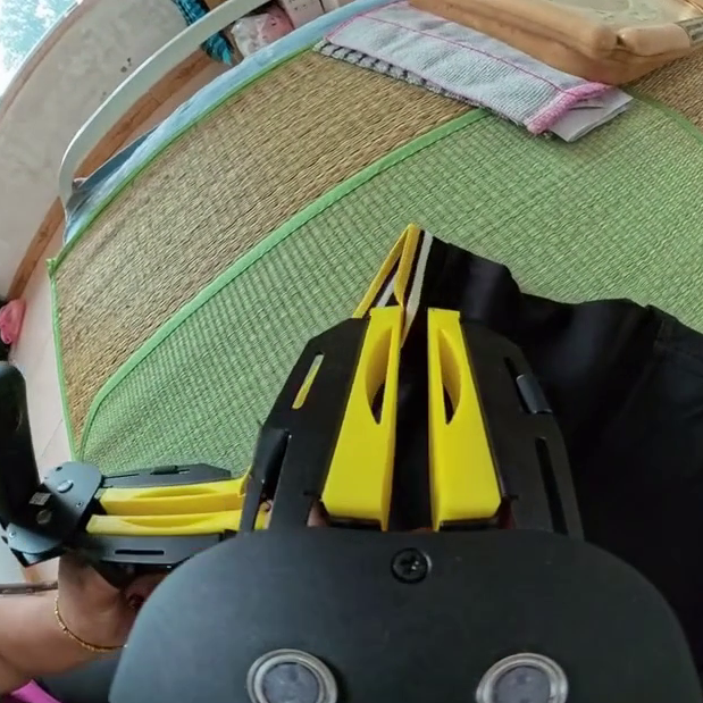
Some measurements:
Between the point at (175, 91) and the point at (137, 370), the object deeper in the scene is the point at (175, 91).
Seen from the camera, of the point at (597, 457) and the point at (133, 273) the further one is the point at (133, 273).
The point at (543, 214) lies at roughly 186mm from the camera.
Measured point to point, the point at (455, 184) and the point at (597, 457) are 215mm apart.
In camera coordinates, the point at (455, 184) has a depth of 214mm.
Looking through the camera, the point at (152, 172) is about 378mm away.
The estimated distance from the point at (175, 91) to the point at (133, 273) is 2529mm.
